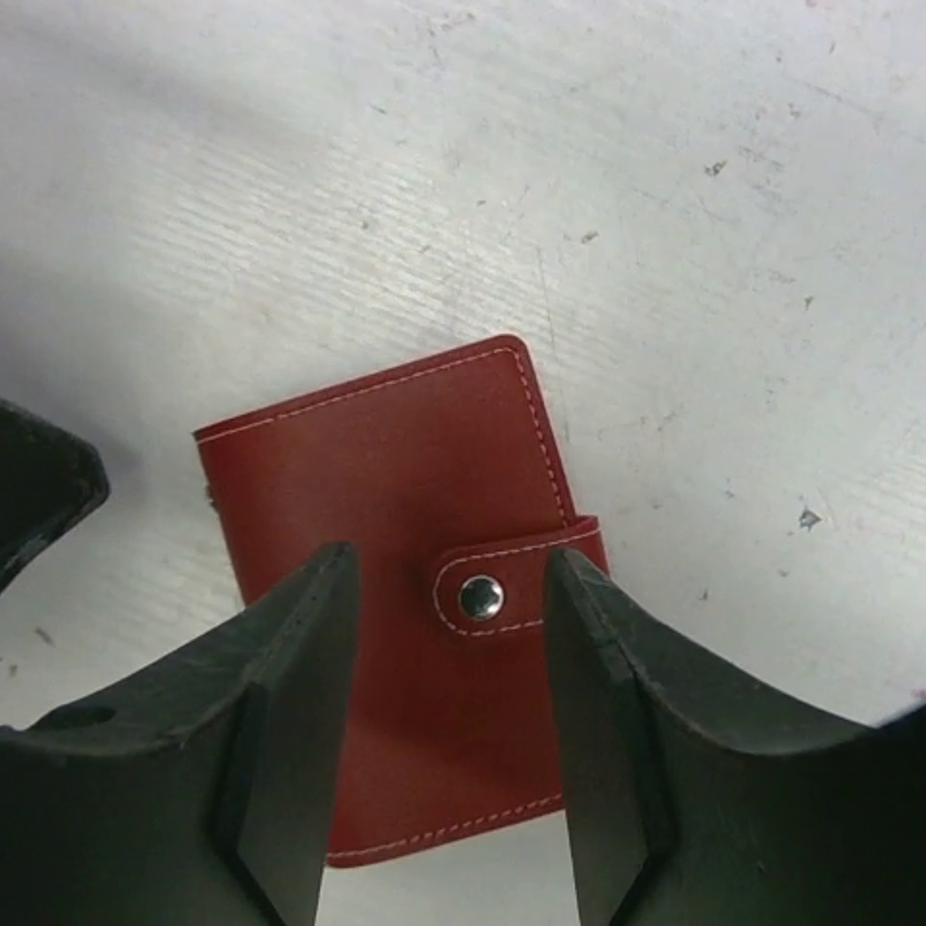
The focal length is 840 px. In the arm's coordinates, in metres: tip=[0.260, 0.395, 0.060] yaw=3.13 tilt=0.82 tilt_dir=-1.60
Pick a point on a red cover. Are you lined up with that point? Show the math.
Red cover: pixel (406, 463)
Going straight down, the gripper lands at: (446, 537)
Offset right in the picture ≈ -0.008 m
Offset up in the picture ≈ 0.016 m
Picture right, in the arm's axes = (cos(yaw), sin(yaw)) = (cos(3.13), sin(3.13)) = (-1.000, 0.012)
Picture up, in the arm's axes = (-sin(yaw), cos(yaw)) = (-0.012, -1.000)
Move = offset right × picture right + offset up × picture up = -0.008 × (-1.000, 0.012) + 0.016 × (-0.012, -1.000) = (0.008, -0.016) m
Goal = tip + move = (0.260, 0.395) + (0.008, -0.016) = (0.268, 0.379) m
Distance to move = √(0.008² + (-0.016)²) = 0.018 m
Lined up (within 0.02 m)? 0.018 < 0.02, so yes
